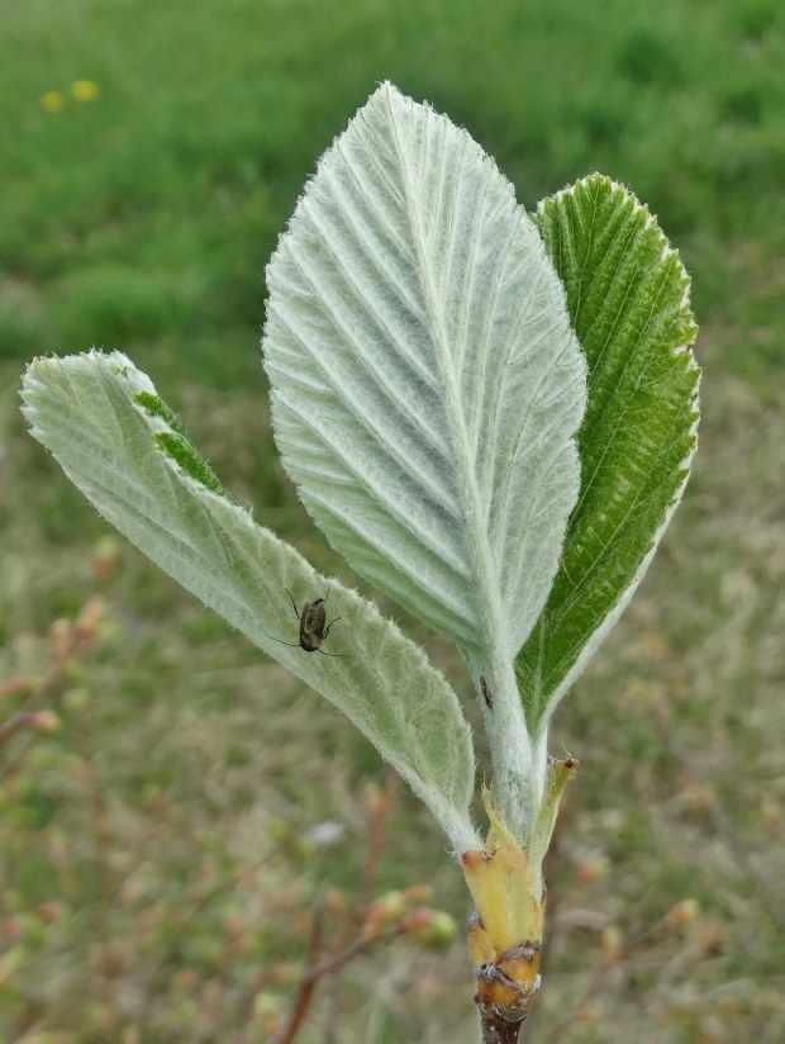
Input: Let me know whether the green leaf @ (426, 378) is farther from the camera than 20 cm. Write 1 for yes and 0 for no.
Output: 0
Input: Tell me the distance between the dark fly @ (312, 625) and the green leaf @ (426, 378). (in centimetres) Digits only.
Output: 2.9
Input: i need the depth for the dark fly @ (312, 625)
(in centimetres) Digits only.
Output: 15.8
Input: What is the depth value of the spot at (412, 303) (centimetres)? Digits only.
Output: 16.8
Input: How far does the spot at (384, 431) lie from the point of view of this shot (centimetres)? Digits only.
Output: 16.8
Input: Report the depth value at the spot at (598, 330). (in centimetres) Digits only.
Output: 17.3
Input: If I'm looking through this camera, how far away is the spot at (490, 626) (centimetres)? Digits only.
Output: 16.2
